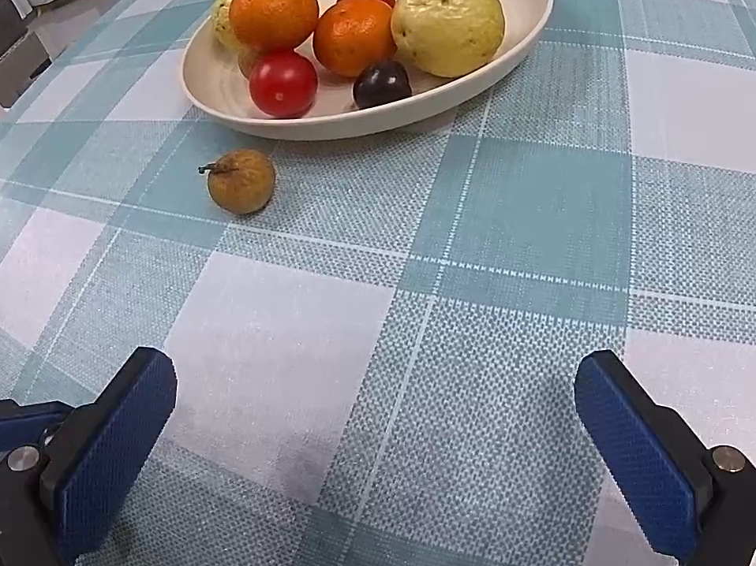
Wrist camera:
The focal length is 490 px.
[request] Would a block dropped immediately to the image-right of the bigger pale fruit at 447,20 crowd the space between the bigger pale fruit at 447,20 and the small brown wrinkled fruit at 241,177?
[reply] No.
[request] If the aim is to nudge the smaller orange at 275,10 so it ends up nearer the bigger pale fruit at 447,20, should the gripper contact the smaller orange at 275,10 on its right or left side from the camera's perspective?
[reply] Left.
